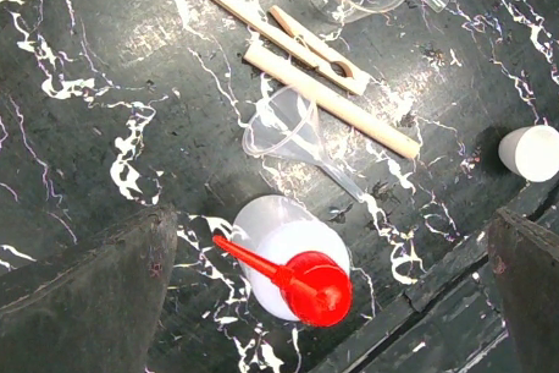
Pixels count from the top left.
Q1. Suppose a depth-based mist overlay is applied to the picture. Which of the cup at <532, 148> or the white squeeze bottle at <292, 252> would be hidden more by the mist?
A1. The cup

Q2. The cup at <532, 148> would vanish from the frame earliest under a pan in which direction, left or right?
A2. Left

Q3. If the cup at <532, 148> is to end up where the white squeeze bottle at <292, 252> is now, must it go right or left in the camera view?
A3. Left

